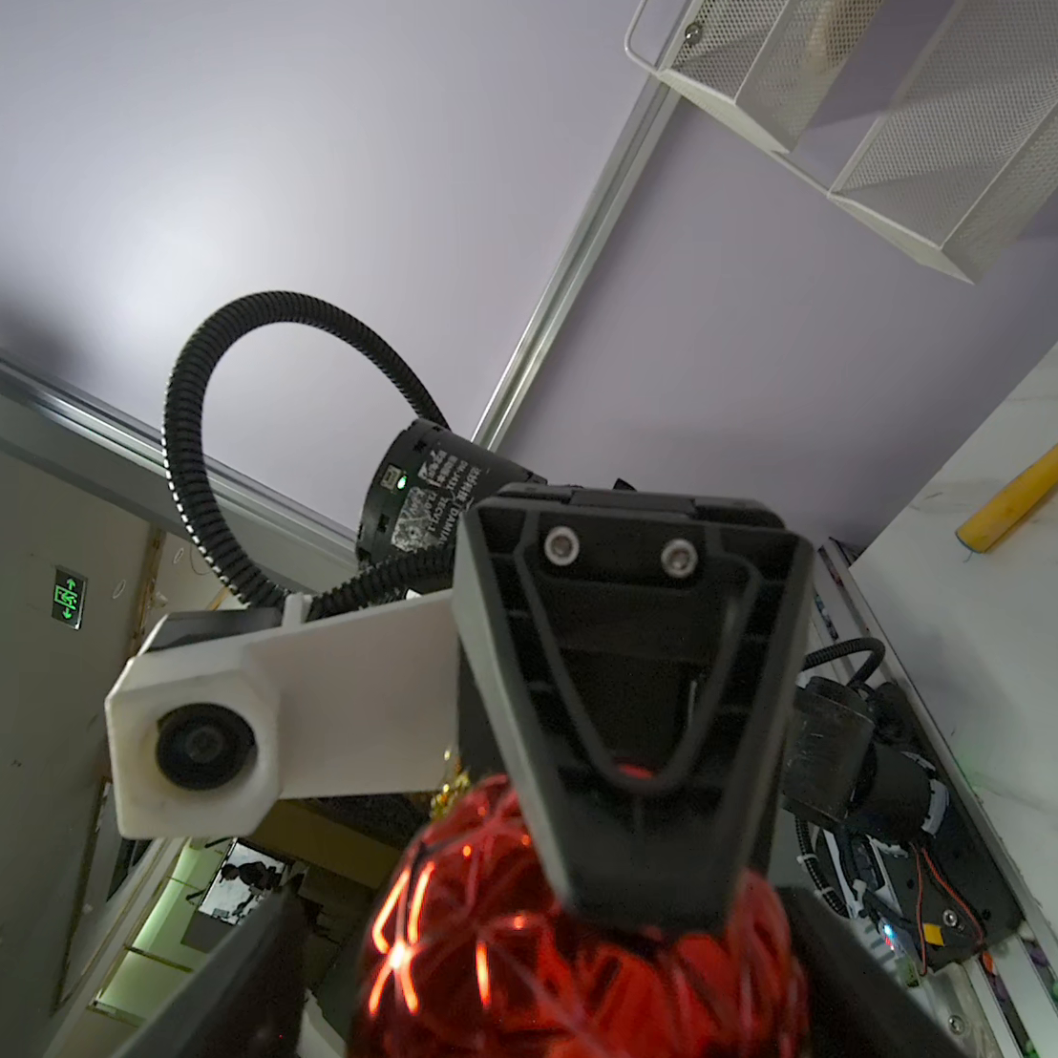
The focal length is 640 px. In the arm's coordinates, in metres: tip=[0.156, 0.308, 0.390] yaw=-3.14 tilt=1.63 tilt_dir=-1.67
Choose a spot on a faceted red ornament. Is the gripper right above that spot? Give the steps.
Faceted red ornament: pixel (503, 992)
Where the gripper would land: (531, 928)
Offset right in the image ~ 0.010 m, after correcting for the viewing angle (in raw pixels, the point is left of the landing spot)
Offset up in the image ~ -0.020 m
Image right, in the arm's axes = (cos(yaw), sin(yaw)) = (cos(-3.14), sin(-3.14)) = (-1.000, -0.002)
Image up, in the arm's axes = (-sin(yaw), cos(yaw)) = (0.002, -1.000)
Move = offset right * image right + offset up * image up = 0.010 * (-1.000, -0.002) + (-0.020) * (0.002, -1.000) = (-0.010, 0.020) m
New position = tip + move = (0.156, 0.308) + (-0.010, 0.020) = (0.146, 0.328) m
Distance to move = sqrt((-0.010)**2 + 0.020**2) = 0.022 m
Lined up (within 0.02 m)? 0.022 >= 0.02, so no
